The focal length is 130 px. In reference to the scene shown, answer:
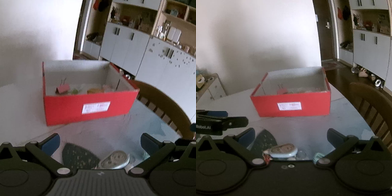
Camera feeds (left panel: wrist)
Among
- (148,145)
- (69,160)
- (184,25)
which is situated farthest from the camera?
(184,25)

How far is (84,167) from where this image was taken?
249mm

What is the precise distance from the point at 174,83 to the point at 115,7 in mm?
1782

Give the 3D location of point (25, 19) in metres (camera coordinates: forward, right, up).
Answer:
(0.731, -0.585, 0.640)

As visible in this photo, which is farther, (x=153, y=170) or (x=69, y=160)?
(x=69, y=160)

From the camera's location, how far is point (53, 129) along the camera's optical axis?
31.7 centimetres

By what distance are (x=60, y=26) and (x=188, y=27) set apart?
1840 mm

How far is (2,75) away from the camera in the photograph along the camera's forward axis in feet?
2.81

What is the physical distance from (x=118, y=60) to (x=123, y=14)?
1.02m

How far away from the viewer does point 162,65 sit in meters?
1.66

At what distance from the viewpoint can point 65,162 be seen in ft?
0.82

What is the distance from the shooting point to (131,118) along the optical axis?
41.4 cm

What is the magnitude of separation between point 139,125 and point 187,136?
25.8cm

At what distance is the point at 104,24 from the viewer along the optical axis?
8.308 feet

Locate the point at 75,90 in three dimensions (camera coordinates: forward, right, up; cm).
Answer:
(44.4, -7.9, 2.7)

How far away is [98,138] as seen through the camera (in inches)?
12.73

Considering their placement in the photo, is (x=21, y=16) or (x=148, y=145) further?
(x=21, y=16)

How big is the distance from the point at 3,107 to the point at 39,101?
0.443 ft

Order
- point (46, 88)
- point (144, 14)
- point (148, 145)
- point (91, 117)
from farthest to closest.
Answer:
point (144, 14)
point (46, 88)
point (91, 117)
point (148, 145)

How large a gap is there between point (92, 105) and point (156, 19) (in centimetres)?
191.0

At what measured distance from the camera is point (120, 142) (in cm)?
32.6

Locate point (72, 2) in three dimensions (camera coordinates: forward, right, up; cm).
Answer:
(89.4, -24.0, 88.9)

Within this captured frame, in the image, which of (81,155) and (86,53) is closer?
(81,155)
